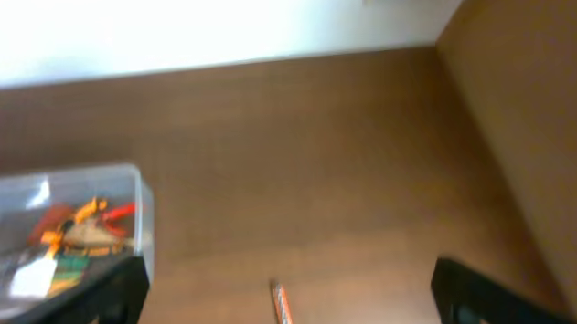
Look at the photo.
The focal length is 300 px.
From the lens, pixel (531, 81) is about 52.0 cm away.
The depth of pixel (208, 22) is 58.5 cm.
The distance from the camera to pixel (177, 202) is 53.4 cm.
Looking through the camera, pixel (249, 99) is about 64.1 cm away.
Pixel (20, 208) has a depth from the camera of 50.6 cm.
